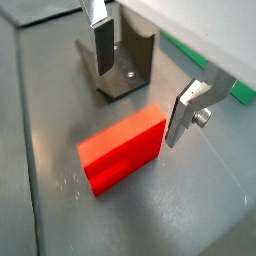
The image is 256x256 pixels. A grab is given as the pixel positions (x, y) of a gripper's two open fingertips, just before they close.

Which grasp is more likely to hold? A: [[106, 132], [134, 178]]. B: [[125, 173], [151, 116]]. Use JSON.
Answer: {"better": "A", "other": "slips"}

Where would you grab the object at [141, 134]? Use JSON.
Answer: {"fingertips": [[112, 124], [137, 183]]}

